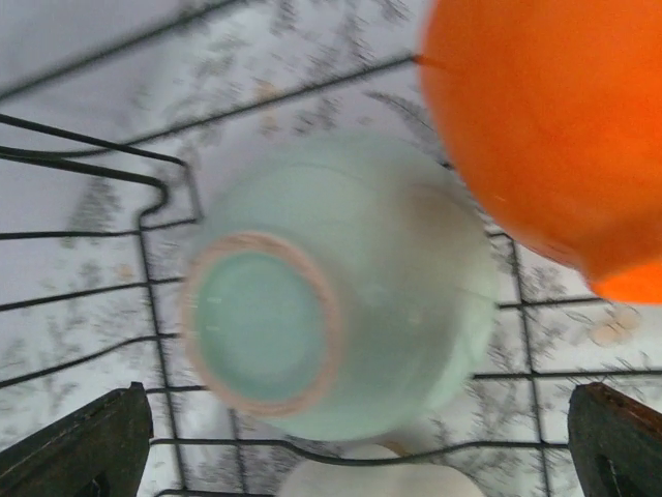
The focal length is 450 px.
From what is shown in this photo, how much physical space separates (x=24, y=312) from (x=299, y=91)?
0.771ft

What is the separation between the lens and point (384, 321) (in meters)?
0.118

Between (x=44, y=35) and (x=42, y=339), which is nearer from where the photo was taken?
(x=44, y=35)

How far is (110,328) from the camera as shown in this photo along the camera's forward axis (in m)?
0.269

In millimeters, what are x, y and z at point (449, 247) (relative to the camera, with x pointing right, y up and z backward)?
(36, 0, -136)

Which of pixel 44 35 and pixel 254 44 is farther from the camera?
pixel 44 35

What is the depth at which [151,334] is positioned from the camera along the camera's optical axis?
25.6cm

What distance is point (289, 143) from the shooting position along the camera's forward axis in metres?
0.213

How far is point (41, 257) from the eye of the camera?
0.939 feet

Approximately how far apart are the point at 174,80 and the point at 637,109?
22.4 cm

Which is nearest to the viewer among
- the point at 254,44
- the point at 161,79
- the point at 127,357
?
the point at 254,44

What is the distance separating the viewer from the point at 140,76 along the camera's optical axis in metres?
0.245

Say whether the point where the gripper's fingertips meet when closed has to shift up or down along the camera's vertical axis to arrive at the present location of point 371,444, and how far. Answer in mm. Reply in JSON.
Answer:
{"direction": "down", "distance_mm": 57}

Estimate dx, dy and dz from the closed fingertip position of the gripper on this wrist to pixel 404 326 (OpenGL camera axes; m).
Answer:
(0.015, 0.013, -0.026)

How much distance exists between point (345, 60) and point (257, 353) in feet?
0.448

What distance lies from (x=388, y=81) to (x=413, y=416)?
136 mm

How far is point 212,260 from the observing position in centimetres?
13.2

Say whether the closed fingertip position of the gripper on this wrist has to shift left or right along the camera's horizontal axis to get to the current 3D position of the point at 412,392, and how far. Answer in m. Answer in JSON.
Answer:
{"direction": "right", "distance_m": 0.018}

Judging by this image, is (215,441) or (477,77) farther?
(215,441)

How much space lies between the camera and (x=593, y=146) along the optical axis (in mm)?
72

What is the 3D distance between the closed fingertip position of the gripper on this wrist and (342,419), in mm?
33

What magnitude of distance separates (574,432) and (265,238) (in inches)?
3.43

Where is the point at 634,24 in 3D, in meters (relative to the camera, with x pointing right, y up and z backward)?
(0.044, 0.033, -0.063)

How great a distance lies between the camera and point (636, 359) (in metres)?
0.163

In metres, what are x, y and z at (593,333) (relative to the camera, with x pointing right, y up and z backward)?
(0.101, -0.033, -0.168)

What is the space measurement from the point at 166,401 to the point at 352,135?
180 mm

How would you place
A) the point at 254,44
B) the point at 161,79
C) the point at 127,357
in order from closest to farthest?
the point at 254,44 < the point at 161,79 < the point at 127,357
